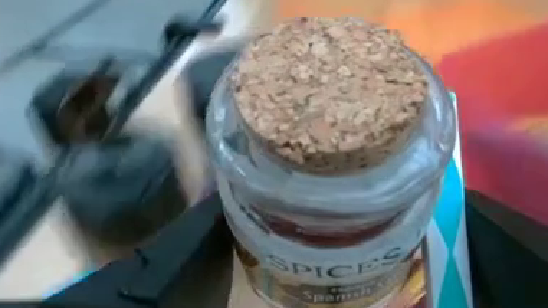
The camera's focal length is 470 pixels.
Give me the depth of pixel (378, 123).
0.066 m

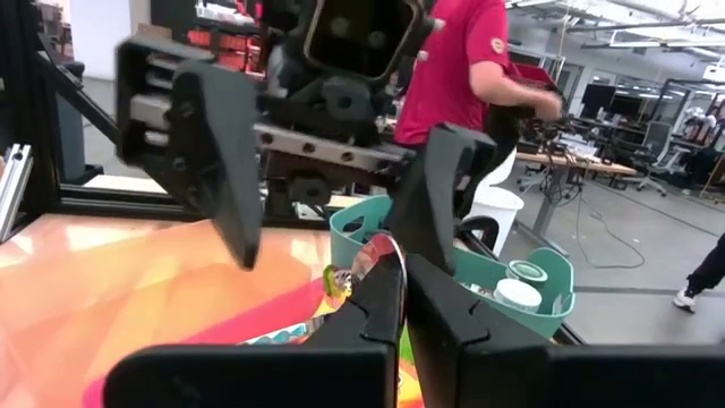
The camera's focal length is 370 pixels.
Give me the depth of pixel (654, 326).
2.150 m

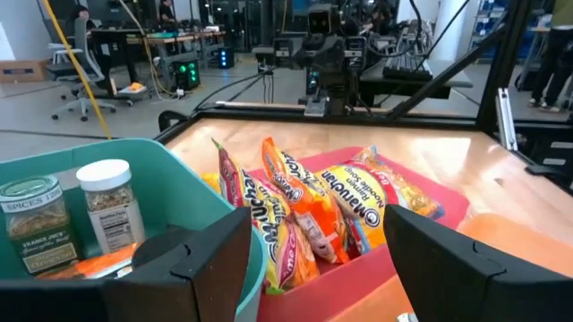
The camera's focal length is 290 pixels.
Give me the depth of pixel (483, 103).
0.677 m

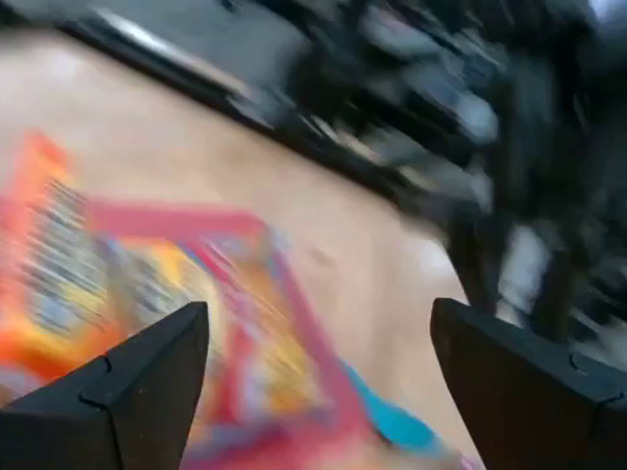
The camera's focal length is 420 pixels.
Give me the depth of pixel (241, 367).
0.231 m

